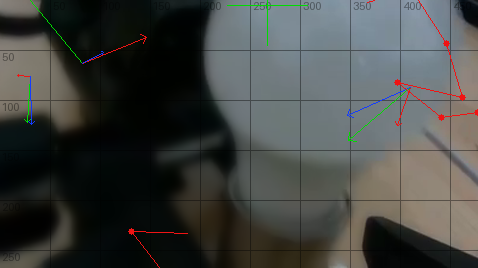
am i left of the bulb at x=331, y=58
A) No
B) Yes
B) Yes
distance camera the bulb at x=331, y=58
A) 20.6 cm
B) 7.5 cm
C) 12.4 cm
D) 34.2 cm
B) 7.5 cm
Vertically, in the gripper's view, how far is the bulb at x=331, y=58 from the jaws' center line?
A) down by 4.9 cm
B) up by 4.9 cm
B) up by 4.9 cm
